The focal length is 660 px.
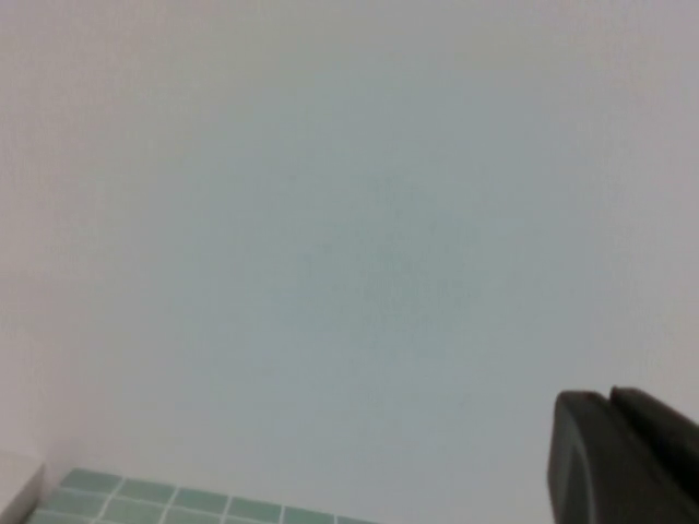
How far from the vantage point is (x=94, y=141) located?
0.380 meters

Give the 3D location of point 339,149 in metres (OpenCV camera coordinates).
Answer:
(-0.007, -0.067, 0.369)

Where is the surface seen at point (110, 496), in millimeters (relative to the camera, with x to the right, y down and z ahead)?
(-151, 143, 420)

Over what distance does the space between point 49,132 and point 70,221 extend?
0.169ft

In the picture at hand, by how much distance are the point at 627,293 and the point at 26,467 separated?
0.390 m

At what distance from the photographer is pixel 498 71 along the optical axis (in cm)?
35.2

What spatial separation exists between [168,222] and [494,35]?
208 millimetres

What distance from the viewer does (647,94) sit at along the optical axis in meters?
0.349

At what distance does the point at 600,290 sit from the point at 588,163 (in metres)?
0.073

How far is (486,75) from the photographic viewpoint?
0.353 metres

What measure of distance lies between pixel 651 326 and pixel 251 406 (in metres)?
0.240

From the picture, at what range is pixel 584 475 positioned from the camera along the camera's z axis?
9.3 cm

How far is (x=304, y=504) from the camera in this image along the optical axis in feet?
1.406

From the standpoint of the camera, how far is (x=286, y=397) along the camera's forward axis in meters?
0.410

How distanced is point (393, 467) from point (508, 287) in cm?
13.4

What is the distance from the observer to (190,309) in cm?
40.1

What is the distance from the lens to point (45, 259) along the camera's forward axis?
0.401 meters

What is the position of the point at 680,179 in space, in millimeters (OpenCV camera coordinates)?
(176, -48, 359)
